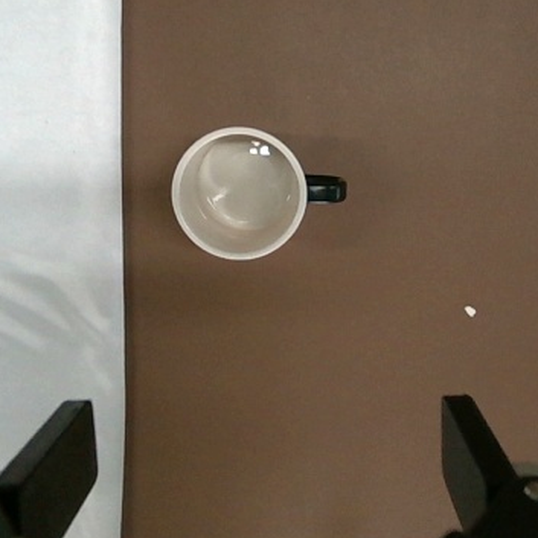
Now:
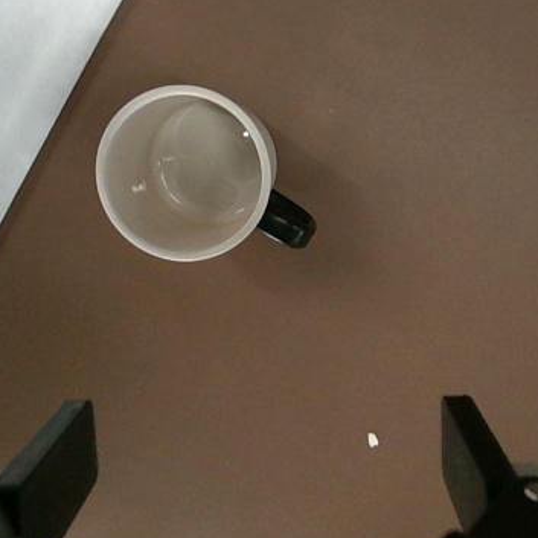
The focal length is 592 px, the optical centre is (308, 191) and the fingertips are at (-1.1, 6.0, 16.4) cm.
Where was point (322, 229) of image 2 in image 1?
[350, 180]
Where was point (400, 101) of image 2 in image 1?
[351, 63]
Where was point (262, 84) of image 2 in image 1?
[251, 106]
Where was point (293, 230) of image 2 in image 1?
[332, 190]
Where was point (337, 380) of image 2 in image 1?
[422, 284]
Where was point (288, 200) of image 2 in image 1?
[316, 175]
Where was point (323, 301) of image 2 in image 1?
[380, 231]
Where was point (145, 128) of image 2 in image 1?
[192, 182]
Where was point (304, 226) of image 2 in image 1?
[337, 183]
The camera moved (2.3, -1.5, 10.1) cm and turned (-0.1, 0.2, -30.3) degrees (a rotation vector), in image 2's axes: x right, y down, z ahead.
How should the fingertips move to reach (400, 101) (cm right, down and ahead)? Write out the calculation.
Same point in image 1: (351, 63)
Lens distortion: small
With the camera's turn undone = (351, 63) rotated by (0.1, -0.2, 30.3) degrees = (408, 101)
Disparity in x = 408 − 400 = 8 px, too small to triangulate
Estimated depth ≈ 39.0 cm
Right of the camera = (x − centre x) × depth / focal length = (400 − 308) × 39.0 / 592 = 6.1 cm
Down from the camera = (y − centre y) × depth / focal length = (101 − 191) × 39.0 / 592 = -5.9 cm
From the fingertips = (right, down, depth) − fingertips = (6.1, -5.9, 39.0) − (-1.1, 6.0, 16.4) = (7.2, -11.9, 22.6) cm
Would closing now pinch that exact spot? no
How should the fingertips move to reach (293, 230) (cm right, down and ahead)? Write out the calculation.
Same point in image 1: (332, 190)
Lens distortion: small
With the camera's turn undone = (332, 190) rotated by (0.1, -0.2, 30.3) degrees = (328, 201)
Disparity in x = 328 − 293 = 35 px
Pixels from centre = 328 − 308 = 20 px
Depth = (focal length × move right − pixels from centre × move ahead) / disparity = (592 × 2.3 − 20 × 10.1) / 35 = (1361.6 − 202) / 35 = 1159.6 / 35 = 33.1 cm
Right of the camera = (x − centre x) × depth / focal length = (293 − 308) × 33.1 / 592 = -0.8 cm
Down from the camera = (y − centre y) × depth / focal length = (230 − 191) × 33.1 / 592 = 2.2 cm
From the fingertips = (right, down, depth) − fingertips = (-0.8, 2.2, 33.1) − (-1.1, 6.0, 16.4) = (0.3, -3.8, 16.7) cm
Would closing now pinch that exact spot? no
